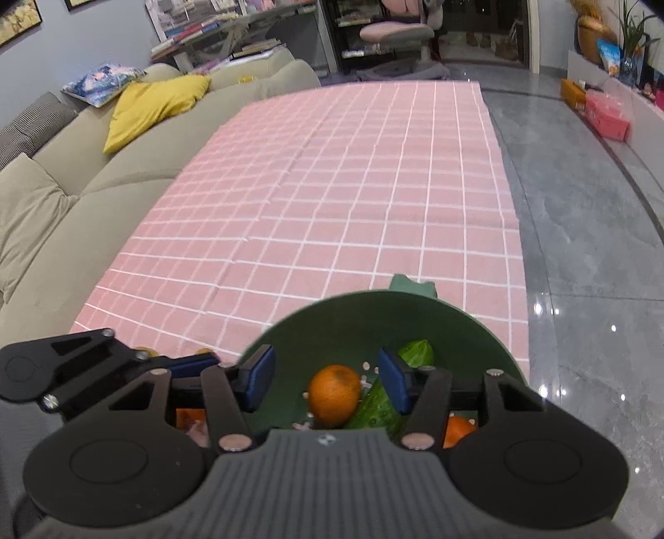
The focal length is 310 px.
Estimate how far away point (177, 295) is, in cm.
36.9
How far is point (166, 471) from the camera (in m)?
0.043
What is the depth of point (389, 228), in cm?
35.4
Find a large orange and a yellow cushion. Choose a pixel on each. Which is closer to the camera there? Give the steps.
Large orange: pixel (335, 388), depth ≈ 20.8 cm
Yellow cushion: pixel (144, 103), depth ≈ 97.8 cm
Comparison: 20.8 < 97.8
Answer: large orange
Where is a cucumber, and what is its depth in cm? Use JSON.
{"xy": [374, 412], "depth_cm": 19.0}
